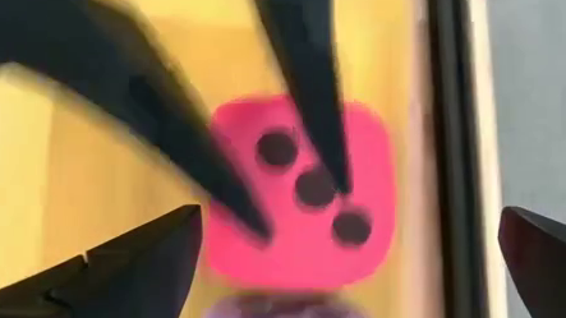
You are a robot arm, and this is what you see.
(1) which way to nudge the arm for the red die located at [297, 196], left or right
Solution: left
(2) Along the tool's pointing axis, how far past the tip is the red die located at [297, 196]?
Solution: 5.2cm
